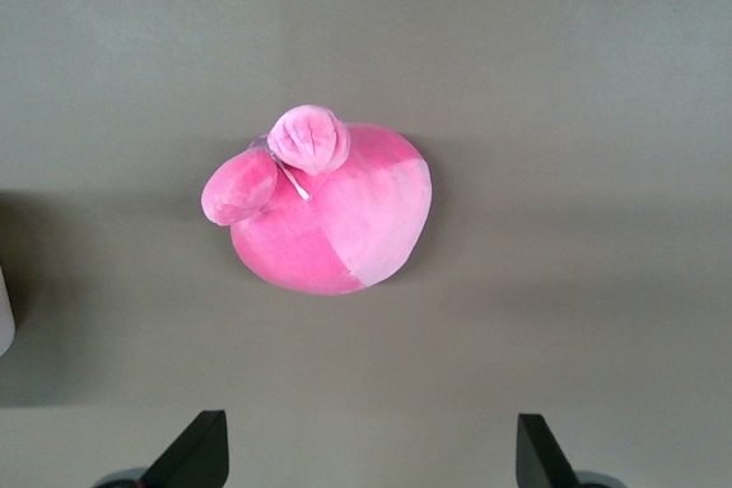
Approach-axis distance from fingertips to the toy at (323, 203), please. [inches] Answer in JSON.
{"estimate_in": 8.4}
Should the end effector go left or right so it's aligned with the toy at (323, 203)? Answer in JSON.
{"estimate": "left"}
